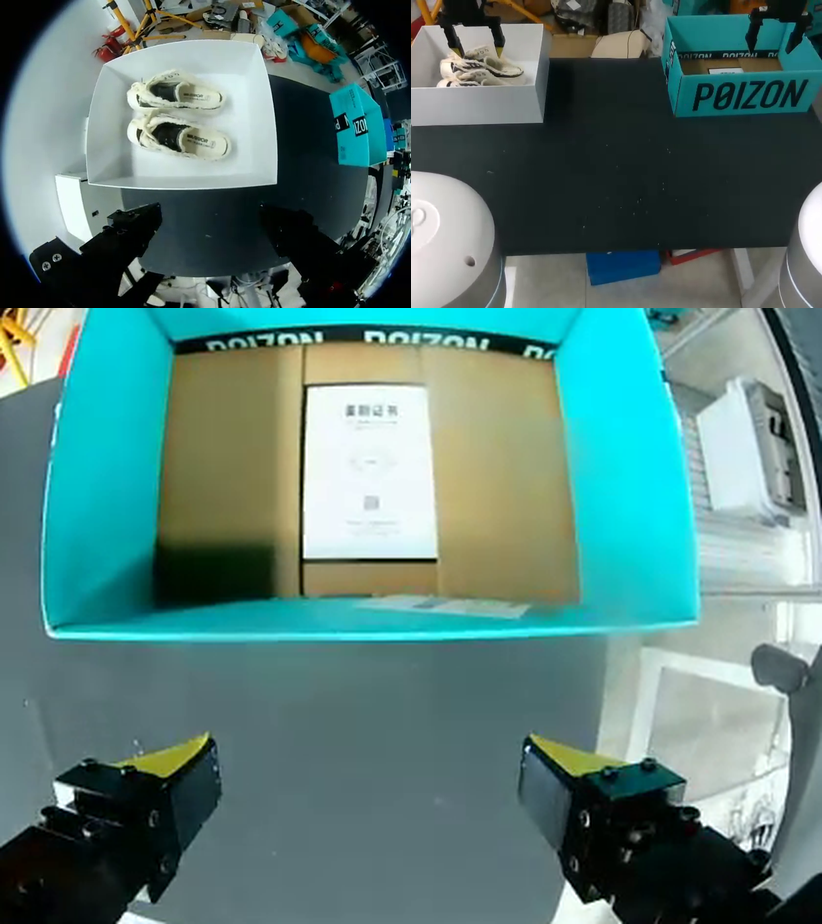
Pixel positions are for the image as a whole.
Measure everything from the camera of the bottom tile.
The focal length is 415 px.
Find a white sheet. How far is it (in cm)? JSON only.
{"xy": [369, 475], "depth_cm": 34.5}
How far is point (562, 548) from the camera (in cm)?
34.6
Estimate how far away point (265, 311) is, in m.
0.288
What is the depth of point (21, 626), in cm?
34.4
